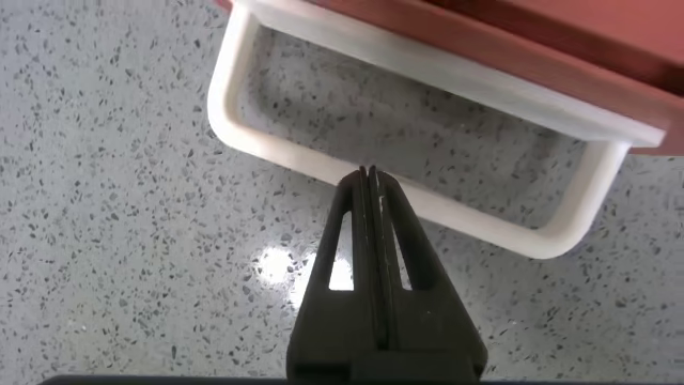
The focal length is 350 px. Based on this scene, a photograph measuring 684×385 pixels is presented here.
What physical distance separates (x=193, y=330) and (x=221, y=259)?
0.04 metres

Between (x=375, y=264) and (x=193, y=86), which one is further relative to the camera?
(x=193, y=86)

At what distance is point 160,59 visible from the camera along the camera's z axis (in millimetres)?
170

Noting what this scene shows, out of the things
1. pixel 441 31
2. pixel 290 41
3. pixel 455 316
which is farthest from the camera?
pixel 290 41

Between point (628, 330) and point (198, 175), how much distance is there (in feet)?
0.76

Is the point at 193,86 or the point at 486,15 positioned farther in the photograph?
the point at 193,86

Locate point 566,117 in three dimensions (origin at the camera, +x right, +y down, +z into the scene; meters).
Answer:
(0.076, -0.027, 0.116)

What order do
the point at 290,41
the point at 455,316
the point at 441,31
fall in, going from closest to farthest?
the point at 455,316, the point at 441,31, the point at 290,41

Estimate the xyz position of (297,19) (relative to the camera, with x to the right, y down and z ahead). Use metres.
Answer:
(-0.014, -0.060, 0.118)

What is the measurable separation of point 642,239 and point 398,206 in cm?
14.9

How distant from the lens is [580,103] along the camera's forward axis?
10.9 cm

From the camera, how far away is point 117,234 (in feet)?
0.60

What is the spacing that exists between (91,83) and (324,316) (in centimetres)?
17.9

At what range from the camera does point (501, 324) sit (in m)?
0.18

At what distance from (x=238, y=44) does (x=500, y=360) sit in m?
0.19

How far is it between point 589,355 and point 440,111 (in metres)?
0.15

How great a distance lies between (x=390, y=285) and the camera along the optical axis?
0.08 metres

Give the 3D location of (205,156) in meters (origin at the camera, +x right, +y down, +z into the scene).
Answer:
(-0.068, -0.020, 0.175)

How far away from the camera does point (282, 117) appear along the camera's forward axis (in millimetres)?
170

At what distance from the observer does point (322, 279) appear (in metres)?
0.08

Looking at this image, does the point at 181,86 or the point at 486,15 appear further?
the point at 181,86

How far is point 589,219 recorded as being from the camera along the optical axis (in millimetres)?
124

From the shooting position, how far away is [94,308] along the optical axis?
19.0 cm
